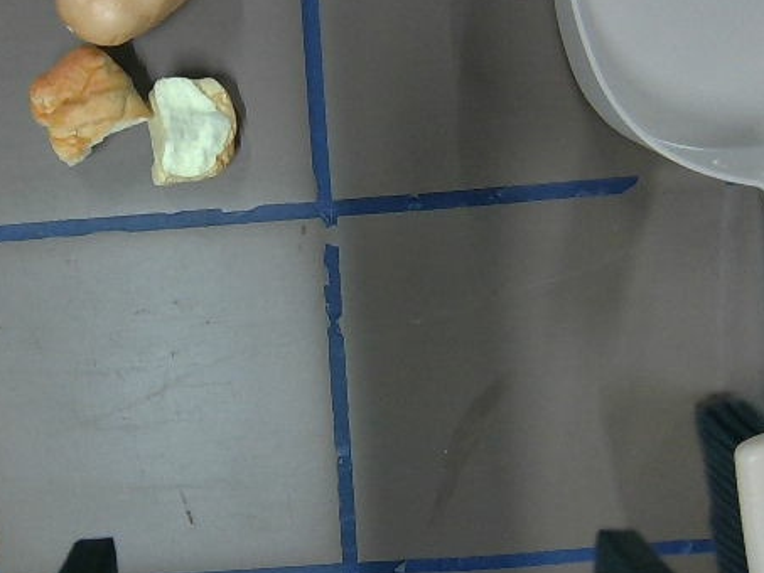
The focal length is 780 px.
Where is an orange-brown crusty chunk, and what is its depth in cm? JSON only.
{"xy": [85, 100], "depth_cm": 41.7}
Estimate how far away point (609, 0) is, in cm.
43.7
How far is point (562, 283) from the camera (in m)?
0.473
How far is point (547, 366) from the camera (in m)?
0.483
